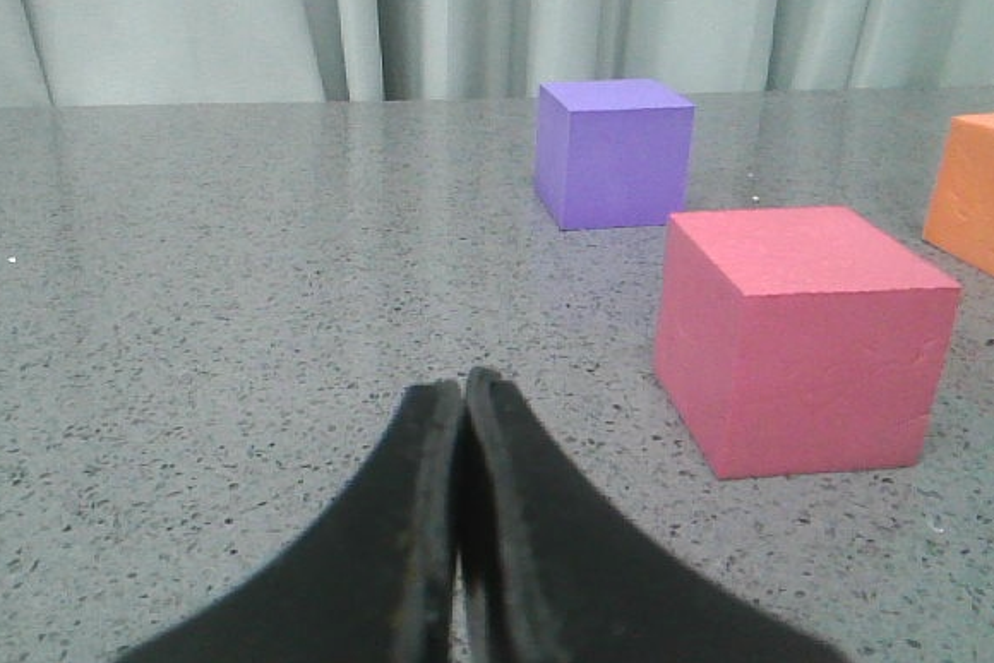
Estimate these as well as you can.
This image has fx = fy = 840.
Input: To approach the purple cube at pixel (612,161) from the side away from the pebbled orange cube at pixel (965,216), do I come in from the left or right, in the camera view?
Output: left
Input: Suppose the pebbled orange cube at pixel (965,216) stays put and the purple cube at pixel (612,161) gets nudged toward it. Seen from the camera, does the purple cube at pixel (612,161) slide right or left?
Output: right
